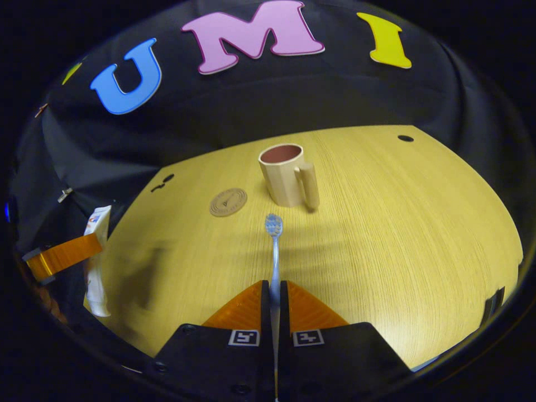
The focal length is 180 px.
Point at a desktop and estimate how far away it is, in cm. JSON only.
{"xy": [389, 223], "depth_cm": 23.2}
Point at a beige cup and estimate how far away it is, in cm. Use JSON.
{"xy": [286, 176], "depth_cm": 27.8}
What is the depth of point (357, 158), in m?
0.381
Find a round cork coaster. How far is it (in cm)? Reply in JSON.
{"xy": [228, 201], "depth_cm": 38.7}
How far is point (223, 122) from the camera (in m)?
0.525
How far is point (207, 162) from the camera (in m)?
0.609
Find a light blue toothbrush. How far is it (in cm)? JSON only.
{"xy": [275, 231], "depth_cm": 16.4}
